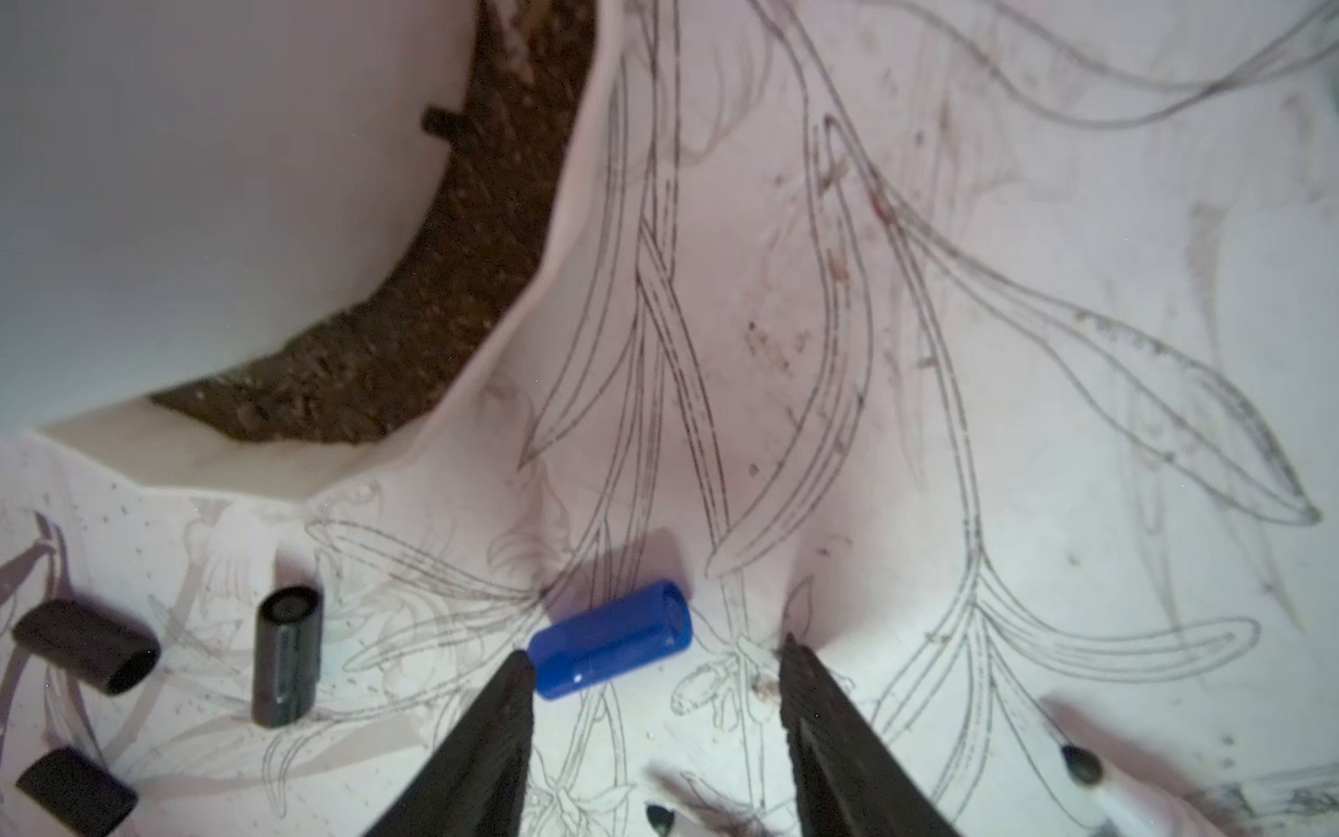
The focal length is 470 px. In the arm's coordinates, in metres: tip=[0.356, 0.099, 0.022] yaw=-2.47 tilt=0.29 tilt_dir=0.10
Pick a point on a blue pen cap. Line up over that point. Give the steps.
Blue pen cap: pixel (612, 637)
Where the gripper would land: (655, 666)
Offset right in the picture ≈ -0.009 m
Offset up in the picture ≈ 0.005 m
Picture right, in the arm's axes = (cos(yaw), sin(yaw)) = (cos(-2.47), sin(-2.47)) = (-0.783, -0.622)
Picture up, in the arm's axes = (-sin(yaw), cos(yaw)) = (0.622, -0.783)
Move = offset right × picture right + offset up × picture up = -0.009 × (-0.783, -0.622) + 0.005 × (0.622, -0.783) = (0.010, 0.002) m
Goal = tip + move = (0.356, 0.099) + (0.010, 0.002) = (0.366, 0.101) m
Length of the move = √(0.010² + 0.002²) = 0.010 m
Lined up before the move (within 0.02 m)? 0.010 < 0.02, so yes
